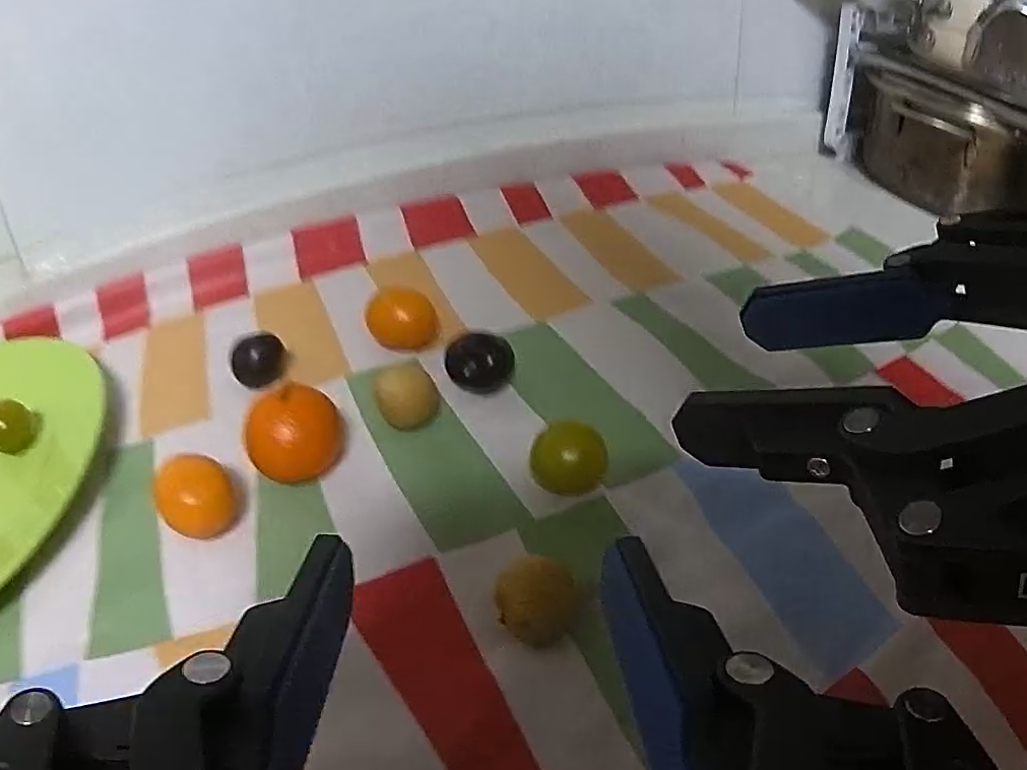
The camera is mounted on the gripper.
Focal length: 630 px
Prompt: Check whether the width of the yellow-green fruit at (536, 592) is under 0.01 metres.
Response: No.

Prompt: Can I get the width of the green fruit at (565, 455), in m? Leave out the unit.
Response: 0.029

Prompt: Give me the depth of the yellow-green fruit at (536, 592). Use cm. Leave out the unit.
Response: 17.8

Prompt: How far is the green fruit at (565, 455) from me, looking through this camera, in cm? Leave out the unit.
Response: 22.6

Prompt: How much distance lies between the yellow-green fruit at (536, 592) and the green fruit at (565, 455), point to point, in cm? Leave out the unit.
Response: 6.2

